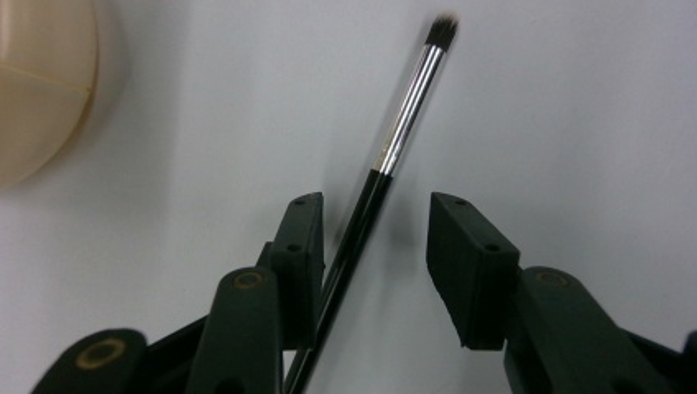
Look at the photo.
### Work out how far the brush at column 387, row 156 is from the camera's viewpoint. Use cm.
11.5 centimetres

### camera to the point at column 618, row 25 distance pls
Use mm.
109 millimetres

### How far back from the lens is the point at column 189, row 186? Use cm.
12.0 centimetres

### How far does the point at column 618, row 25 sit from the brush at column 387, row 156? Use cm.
8.1 centimetres

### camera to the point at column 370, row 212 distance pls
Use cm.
11.5 centimetres

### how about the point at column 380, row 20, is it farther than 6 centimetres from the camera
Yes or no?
yes

